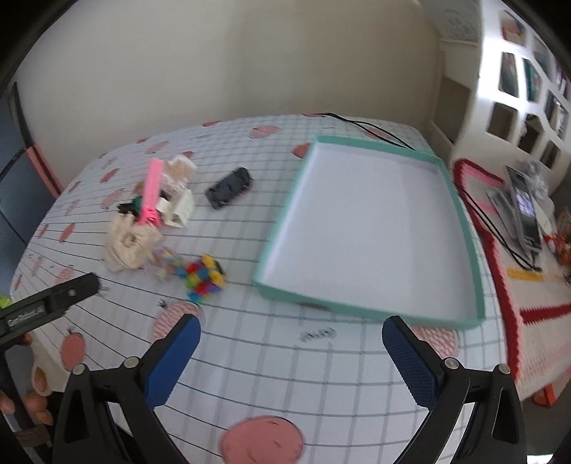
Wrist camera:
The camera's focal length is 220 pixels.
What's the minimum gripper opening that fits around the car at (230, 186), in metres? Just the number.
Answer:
0.036
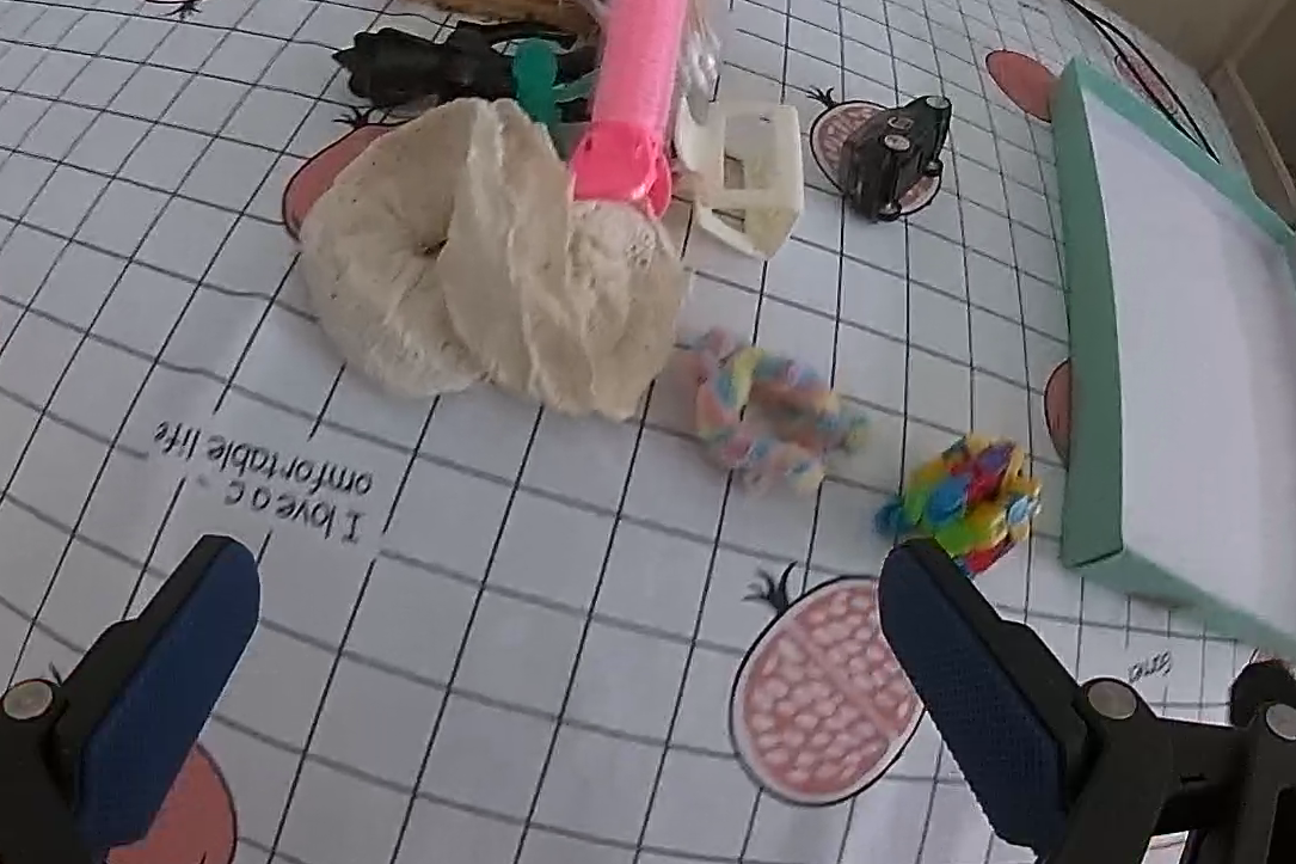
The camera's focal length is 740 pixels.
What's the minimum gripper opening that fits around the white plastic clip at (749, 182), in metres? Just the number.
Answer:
0.043
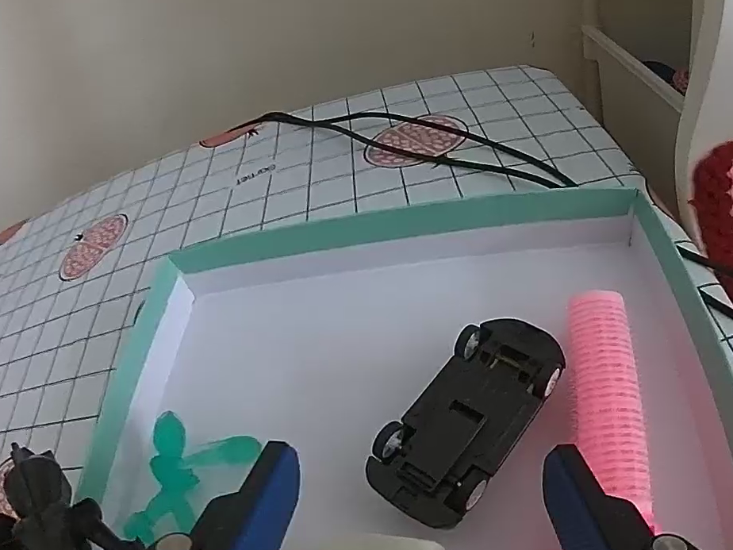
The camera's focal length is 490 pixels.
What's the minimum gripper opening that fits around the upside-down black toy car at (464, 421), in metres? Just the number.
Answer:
0.034
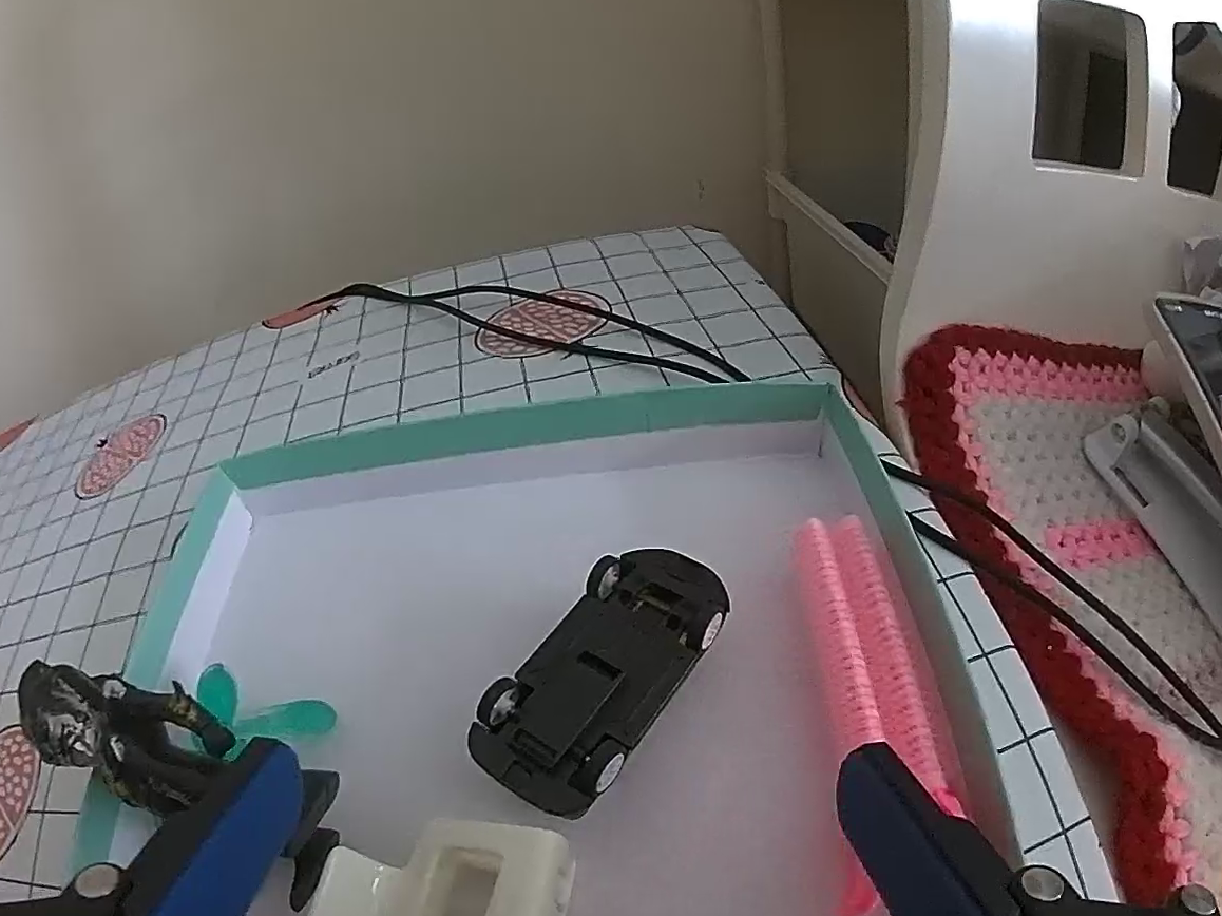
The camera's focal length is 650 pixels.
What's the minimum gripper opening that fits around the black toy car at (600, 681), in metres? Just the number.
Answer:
0.033
